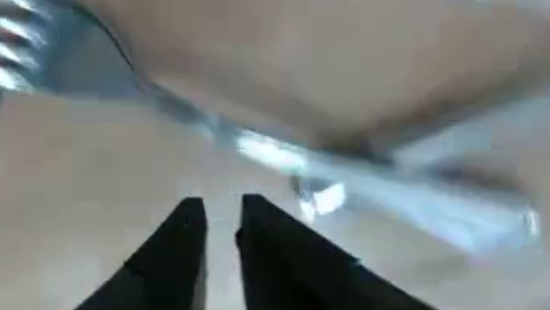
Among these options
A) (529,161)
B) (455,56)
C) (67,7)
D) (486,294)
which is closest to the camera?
(67,7)

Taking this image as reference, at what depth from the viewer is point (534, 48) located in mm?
146

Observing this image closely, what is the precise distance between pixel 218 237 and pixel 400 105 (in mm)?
70

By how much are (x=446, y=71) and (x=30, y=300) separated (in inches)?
6.27

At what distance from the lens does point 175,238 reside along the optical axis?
82 millimetres

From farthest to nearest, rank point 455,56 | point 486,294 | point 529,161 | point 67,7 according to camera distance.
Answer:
point 486,294 > point 529,161 > point 455,56 > point 67,7

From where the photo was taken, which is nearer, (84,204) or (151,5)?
(151,5)

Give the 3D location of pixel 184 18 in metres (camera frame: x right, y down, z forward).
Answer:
(-0.022, -0.033, 0.127)

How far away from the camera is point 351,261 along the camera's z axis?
0.08m

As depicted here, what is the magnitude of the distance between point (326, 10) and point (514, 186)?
85 mm

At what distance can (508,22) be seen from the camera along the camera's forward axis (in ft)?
0.46

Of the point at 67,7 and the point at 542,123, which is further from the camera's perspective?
the point at 542,123

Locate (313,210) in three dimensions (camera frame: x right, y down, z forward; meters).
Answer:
(0.011, 0.017, 0.172)

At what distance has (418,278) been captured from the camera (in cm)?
19.9

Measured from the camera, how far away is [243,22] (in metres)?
0.13

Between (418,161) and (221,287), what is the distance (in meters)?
0.08

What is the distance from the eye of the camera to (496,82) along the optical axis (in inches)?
5.94

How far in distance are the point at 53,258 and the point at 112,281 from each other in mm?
122

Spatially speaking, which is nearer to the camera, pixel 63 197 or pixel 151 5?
pixel 151 5

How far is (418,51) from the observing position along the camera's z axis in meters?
0.14

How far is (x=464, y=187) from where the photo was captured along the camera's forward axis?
0.17 metres

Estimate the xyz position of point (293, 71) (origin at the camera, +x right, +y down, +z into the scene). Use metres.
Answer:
(0.004, -0.022, 0.141)

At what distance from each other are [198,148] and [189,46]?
0.03m
